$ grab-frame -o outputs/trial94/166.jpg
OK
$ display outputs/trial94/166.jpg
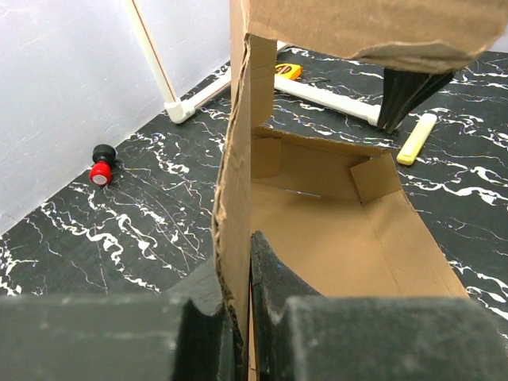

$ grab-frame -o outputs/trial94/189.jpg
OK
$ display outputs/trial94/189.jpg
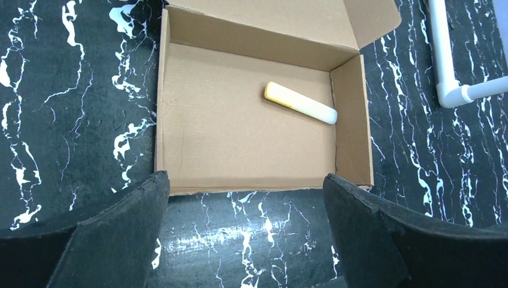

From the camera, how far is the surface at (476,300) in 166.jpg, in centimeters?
35.9
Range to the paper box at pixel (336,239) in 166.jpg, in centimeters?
42.3
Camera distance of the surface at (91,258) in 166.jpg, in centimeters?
50.6
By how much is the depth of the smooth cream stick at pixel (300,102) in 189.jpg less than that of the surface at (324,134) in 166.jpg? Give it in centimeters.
23.8
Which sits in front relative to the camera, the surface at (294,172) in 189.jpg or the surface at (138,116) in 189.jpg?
surface at (138,116) in 189.jpg
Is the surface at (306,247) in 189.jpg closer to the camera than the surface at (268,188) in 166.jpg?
Yes
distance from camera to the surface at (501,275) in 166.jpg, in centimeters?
37.2
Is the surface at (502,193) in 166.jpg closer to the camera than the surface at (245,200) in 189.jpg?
No
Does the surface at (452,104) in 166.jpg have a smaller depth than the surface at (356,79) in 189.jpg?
No
